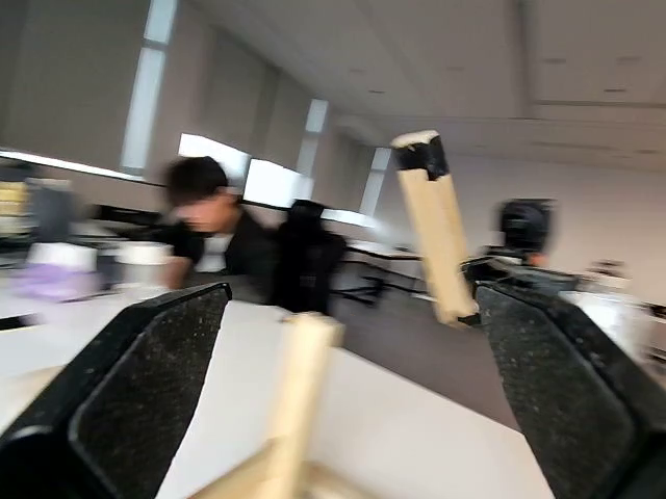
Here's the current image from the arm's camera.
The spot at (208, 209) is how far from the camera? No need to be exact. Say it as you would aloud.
Ninety-five centimetres.
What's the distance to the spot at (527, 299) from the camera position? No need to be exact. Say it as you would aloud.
Seven centimetres.
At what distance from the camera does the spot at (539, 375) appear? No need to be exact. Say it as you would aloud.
Seven centimetres.
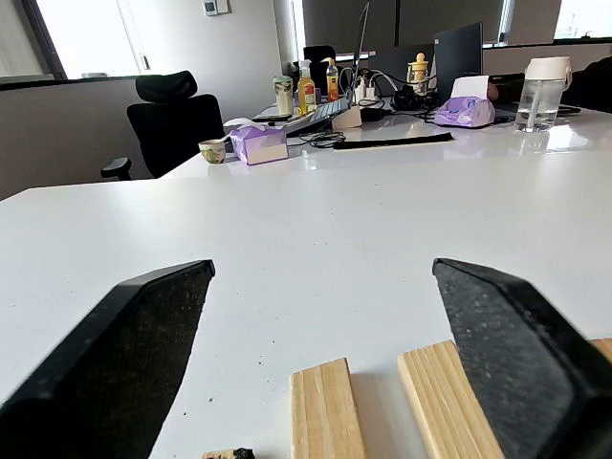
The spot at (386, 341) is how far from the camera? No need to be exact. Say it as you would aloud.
Twenty-one centimetres.
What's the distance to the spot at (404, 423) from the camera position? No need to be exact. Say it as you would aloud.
Sixteen centimetres.
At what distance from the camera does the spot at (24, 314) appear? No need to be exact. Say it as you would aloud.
Twenty-seven centimetres.
